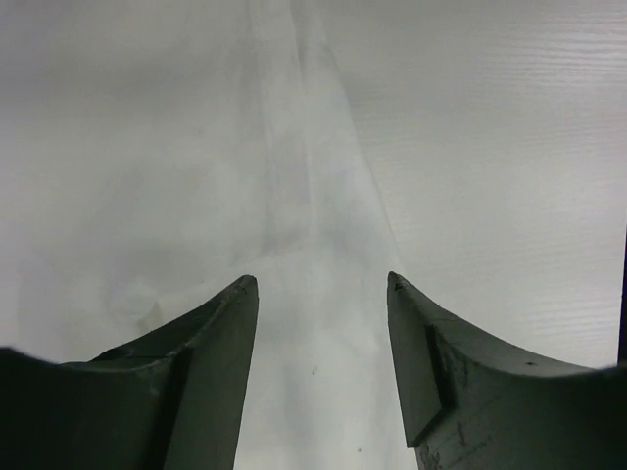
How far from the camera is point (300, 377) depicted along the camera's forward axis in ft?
0.724

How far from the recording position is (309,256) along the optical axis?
211 mm

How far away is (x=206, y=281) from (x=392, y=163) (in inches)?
4.78

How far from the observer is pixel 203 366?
0.083m

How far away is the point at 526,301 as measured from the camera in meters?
0.249

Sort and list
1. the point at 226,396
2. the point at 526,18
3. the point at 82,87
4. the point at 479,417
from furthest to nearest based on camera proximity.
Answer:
the point at 526,18, the point at 82,87, the point at 226,396, the point at 479,417

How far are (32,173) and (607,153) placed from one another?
332mm

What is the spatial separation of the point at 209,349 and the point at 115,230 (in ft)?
0.436

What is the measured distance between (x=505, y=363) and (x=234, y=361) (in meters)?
0.073

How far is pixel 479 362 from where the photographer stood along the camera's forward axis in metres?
0.066

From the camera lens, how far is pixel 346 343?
22.4 centimetres

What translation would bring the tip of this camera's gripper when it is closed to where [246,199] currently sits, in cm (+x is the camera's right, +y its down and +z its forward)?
(-3.9, -3.8, 5.1)

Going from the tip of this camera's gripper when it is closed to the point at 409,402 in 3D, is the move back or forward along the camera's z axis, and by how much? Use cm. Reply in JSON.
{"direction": "back", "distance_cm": 4.0}

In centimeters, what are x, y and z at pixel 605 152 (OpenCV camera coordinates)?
(18.7, -5.4, 24.6)

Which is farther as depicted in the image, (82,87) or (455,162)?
(455,162)

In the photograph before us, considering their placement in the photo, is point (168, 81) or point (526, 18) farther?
point (526, 18)

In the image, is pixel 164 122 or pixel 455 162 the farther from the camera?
pixel 455 162

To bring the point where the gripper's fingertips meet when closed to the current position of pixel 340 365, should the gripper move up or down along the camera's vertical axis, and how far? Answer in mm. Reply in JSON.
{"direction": "down", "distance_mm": 58}

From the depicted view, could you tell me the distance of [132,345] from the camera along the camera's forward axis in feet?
0.265

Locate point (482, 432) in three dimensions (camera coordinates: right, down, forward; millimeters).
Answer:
(26, 32, 61)

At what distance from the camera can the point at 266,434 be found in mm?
222

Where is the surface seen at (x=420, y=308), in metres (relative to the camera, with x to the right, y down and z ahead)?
(0.028, 0.020, 0.105)

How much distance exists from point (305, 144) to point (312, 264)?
65 mm

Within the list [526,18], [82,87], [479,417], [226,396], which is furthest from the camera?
[526,18]

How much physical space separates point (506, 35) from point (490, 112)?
0.044 metres

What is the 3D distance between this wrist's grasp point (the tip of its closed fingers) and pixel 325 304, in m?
0.071

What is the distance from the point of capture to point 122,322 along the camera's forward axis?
0.649 feet
